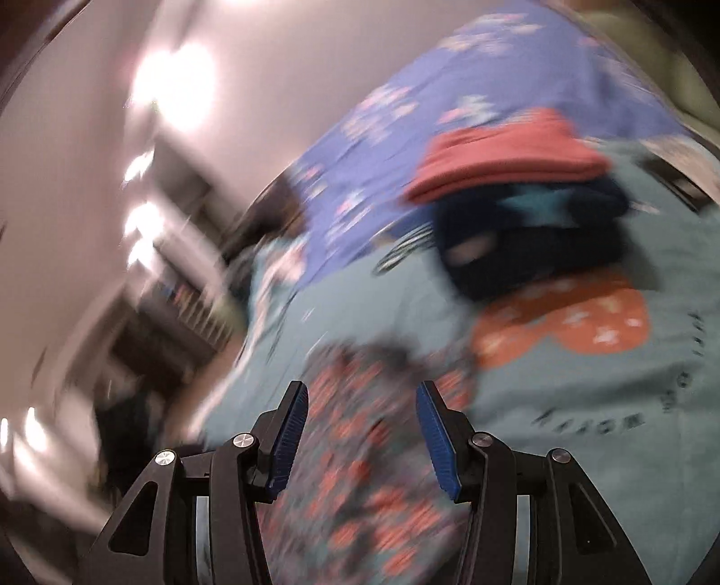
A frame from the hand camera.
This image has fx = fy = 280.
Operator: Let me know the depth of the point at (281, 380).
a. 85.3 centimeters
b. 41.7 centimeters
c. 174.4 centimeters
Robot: b
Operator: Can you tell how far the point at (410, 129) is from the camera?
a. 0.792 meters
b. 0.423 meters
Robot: a
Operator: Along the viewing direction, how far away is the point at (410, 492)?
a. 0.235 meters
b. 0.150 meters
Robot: b
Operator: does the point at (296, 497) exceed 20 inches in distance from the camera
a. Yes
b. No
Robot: b
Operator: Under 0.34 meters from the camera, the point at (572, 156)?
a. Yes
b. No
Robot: a
